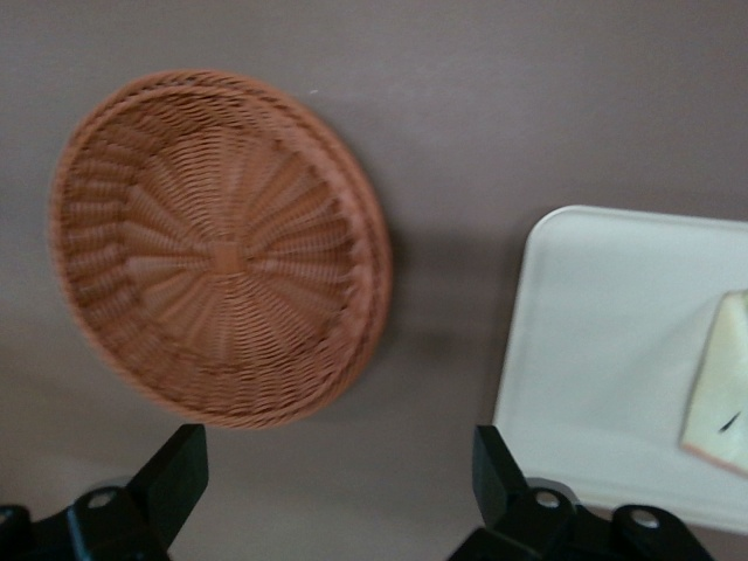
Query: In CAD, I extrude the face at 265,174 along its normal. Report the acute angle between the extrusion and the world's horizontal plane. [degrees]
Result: 89
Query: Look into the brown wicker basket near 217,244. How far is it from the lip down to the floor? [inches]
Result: 1.8
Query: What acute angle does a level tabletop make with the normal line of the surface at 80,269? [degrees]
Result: 31
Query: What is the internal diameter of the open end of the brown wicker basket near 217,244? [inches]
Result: 10.6
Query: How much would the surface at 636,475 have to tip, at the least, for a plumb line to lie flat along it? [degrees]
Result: 90
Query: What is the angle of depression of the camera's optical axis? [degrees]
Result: 72
